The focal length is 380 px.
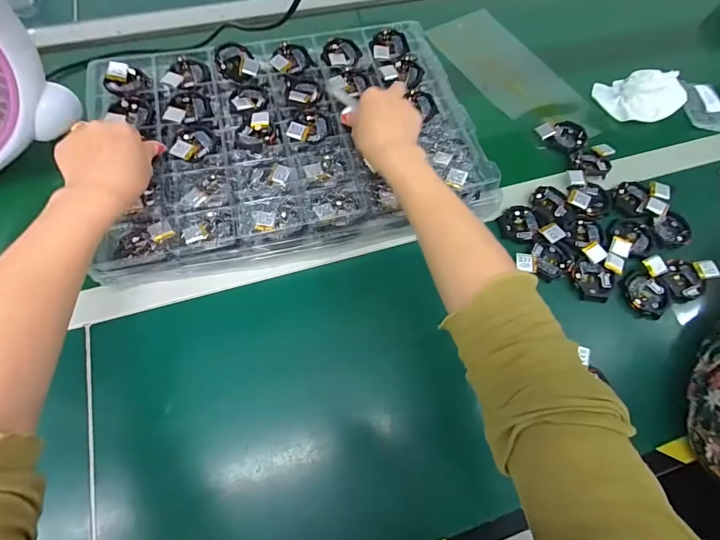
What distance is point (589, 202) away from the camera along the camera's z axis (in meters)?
0.465

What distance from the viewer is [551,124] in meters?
0.529

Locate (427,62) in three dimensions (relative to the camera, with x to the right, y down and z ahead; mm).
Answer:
(92, -281, 510)

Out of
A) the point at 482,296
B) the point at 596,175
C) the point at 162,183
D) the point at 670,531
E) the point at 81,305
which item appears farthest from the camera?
the point at 596,175

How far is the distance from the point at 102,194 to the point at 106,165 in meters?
0.031

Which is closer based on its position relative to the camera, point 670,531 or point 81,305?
point 670,531

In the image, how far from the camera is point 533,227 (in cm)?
45.6

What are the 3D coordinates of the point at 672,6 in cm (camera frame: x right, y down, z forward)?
(62.6, -52.8, 75.6)

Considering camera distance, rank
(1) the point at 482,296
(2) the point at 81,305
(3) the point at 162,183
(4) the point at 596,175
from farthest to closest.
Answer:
(4) the point at 596,175 → (3) the point at 162,183 → (2) the point at 81,305 → (1) the point at 482,296

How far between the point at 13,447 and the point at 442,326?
0.285m

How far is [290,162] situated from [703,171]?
55.9cm

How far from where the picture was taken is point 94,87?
0.453 meters

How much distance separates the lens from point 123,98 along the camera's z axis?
1.500 feet

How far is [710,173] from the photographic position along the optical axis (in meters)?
0.510

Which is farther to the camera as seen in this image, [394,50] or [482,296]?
[394,50]

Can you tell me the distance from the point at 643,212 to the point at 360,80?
398 millimetres

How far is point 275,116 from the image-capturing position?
18.30 inches

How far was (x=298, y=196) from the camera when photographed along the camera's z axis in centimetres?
42.5

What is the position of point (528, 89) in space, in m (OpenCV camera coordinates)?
(0.255, -0.275, 0.573)

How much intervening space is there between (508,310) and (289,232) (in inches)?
9.41

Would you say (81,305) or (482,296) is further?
(81,305)

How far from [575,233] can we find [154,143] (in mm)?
495

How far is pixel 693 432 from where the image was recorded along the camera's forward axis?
36.0 centimetres
